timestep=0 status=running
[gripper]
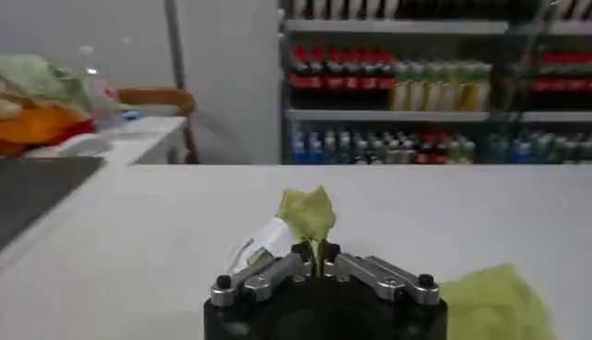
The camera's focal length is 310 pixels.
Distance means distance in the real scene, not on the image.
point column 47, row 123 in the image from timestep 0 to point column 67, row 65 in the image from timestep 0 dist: 1.4 m
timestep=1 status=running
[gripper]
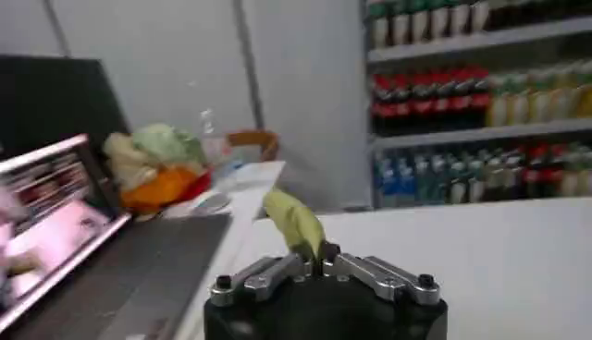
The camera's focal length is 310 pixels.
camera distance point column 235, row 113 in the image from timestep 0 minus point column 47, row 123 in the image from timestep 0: 1.2 m
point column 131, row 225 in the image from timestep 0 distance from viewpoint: 0.5 m
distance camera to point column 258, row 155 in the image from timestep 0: 2.0 m
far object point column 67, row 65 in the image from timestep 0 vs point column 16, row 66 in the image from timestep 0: Point column 67, row 65 in the image from timestep 0
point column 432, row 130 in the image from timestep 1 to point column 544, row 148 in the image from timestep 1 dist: 0.5 m
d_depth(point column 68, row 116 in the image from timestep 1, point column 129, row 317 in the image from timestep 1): 0.3 m
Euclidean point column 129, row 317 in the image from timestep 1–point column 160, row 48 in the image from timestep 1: 1.9 m
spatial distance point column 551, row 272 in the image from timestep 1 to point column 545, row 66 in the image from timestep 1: 1.1 m
